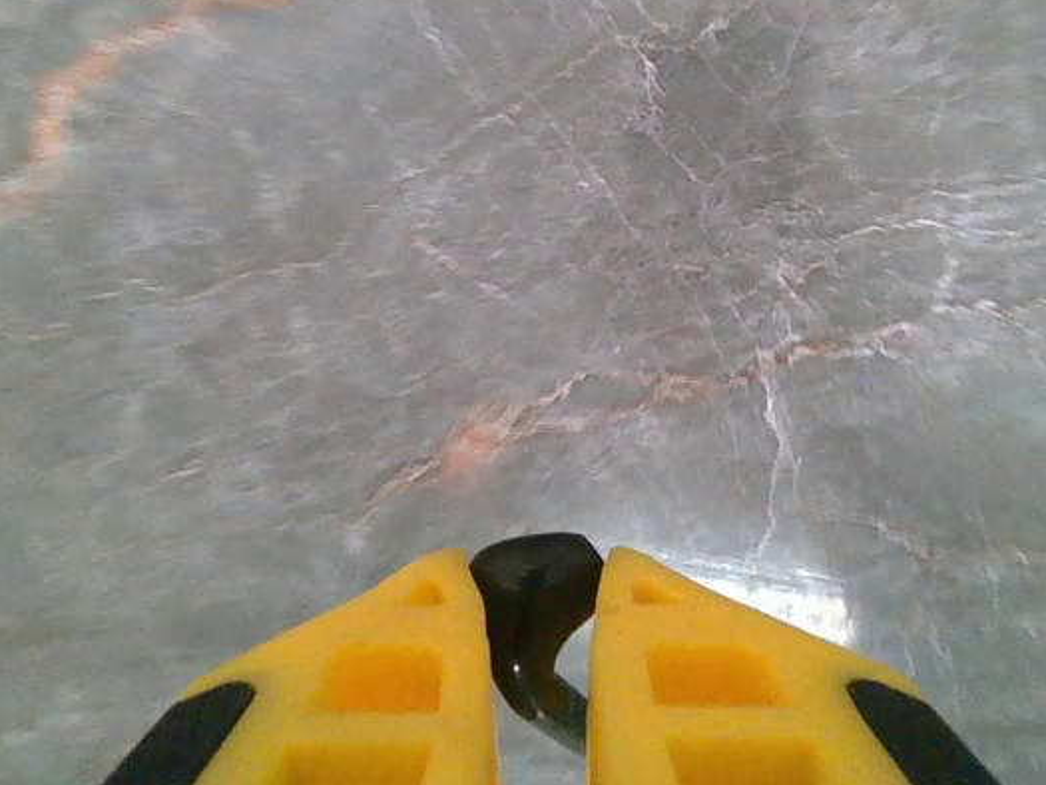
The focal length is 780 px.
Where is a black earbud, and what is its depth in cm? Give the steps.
Location: (534, 608)
Opposite edges: (521, 716), (540, 534)
Size in the image = √((540 − 521)² + (716 − 534)²) = 183 px
True size ≈ 2.2 cm
Depth = focal length × true size / size in the image = 780 × 2.2 / 183 = 9.4 cm
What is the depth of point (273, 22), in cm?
14.9
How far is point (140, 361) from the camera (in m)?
0.18
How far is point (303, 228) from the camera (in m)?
0.16
